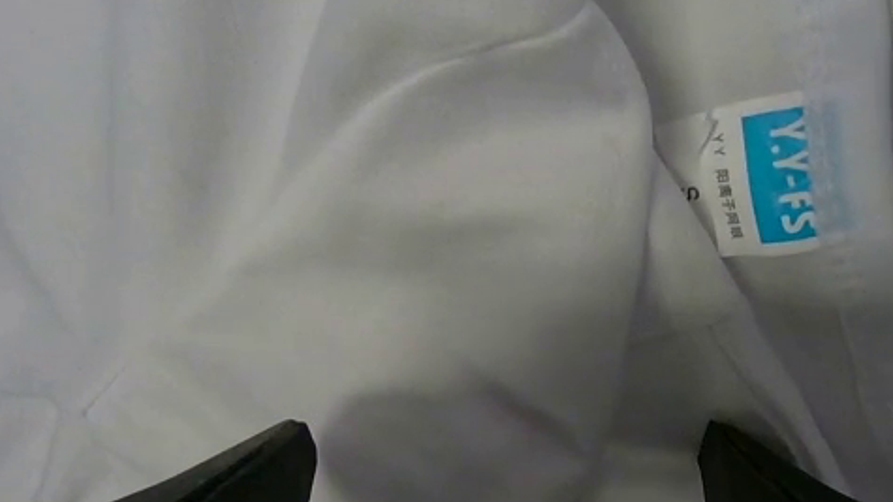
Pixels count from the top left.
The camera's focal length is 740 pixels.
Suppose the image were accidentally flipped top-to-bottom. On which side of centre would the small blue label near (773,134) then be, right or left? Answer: Right
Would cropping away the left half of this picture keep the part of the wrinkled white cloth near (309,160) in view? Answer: No
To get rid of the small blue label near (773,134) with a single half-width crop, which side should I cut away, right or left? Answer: Right
